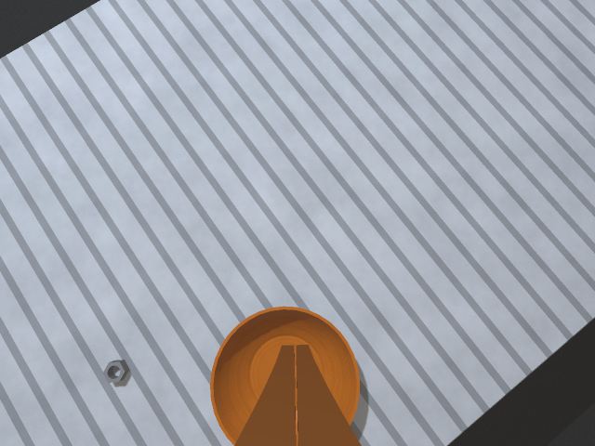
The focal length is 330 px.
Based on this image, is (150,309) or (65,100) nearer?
(150,309)

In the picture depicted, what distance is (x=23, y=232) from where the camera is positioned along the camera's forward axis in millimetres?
374

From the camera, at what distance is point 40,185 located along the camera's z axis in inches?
15.12

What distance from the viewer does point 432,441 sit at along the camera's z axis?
33.7 centimetres

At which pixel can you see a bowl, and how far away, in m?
[259, 354], 0.348 m

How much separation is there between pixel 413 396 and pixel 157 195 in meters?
0.35

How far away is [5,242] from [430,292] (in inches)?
18.67

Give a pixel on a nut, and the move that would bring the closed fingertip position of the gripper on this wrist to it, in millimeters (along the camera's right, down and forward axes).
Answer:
[110,372], offset (-191, 93, 193)

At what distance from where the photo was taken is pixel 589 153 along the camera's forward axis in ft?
1.29

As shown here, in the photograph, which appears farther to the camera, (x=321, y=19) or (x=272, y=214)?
(x=321, y=19)

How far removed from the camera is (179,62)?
41.4 cm

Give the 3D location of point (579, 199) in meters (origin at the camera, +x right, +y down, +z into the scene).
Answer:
(0.325, -0.027, 0.384)

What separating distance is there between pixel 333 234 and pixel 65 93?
1.199 feet

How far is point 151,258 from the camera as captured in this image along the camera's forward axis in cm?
36.9

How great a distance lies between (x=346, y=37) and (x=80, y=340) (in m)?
0.47

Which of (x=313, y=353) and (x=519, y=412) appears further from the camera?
(x=519, y=412)

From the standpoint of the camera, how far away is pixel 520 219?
37.9cm

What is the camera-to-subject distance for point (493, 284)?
366 millimetres

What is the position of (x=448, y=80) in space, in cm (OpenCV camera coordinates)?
(18.6, -17.6, 41.1)
